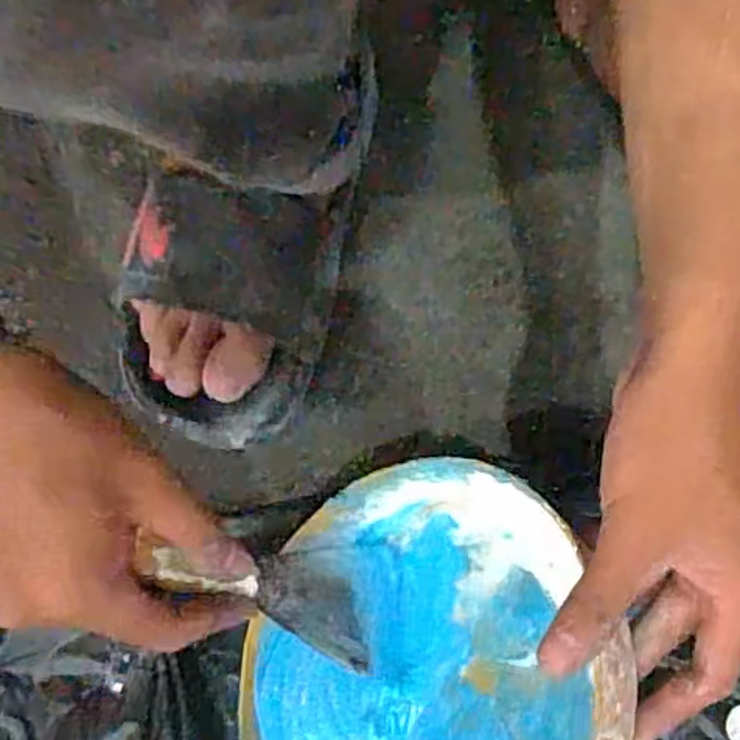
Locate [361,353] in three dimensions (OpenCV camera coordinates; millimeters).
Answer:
(-3, -7, 538)

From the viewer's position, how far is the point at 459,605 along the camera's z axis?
40.7 centimetres

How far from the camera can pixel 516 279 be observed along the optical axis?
22.04 inches

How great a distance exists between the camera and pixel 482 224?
57.8cm

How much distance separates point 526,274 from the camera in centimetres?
56.1

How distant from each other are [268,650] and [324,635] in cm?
5.9

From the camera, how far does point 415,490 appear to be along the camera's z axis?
42.6 centimetres

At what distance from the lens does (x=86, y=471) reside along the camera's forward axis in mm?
306

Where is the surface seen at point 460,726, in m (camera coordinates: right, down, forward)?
(0.043, 0.166, 0.382)

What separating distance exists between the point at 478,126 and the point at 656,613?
0.37 meters

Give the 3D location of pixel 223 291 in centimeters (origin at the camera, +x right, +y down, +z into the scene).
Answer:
(-8.0, -4.0, 52.0)

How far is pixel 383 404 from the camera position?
527 millimetres

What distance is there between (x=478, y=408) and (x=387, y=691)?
0.607ft

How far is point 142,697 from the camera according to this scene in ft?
1.42

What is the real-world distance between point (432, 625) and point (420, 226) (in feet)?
0.89

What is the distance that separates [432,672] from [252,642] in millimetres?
94

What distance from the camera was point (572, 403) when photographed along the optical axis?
20.26 inches

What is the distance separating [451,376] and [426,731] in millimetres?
219
